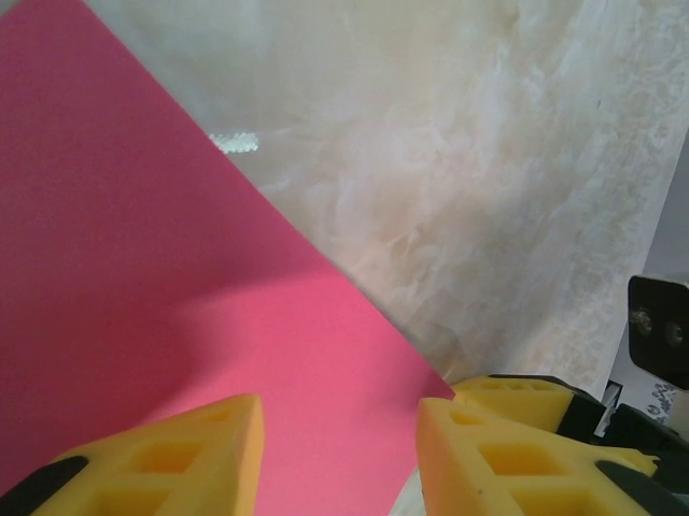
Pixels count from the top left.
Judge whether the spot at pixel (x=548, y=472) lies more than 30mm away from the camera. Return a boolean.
true
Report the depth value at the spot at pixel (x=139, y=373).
roughly 94mm
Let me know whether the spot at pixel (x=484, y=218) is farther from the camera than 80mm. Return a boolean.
true
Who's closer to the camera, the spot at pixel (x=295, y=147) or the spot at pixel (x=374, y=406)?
the spot at pixel (x=295, y=147)
